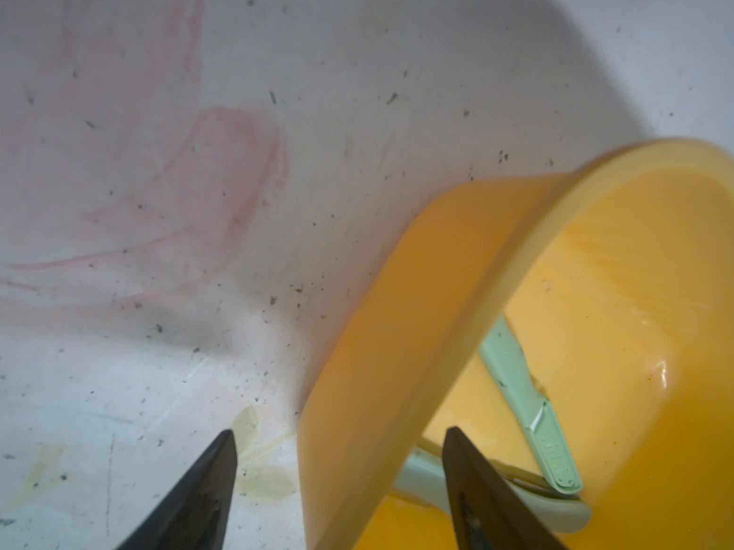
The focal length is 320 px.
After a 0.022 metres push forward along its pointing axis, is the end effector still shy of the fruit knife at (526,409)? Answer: Yes.
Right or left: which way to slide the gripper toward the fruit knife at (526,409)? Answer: Right.
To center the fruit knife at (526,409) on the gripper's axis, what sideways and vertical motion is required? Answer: 0.093 metres to the right / 0.042 metres down.
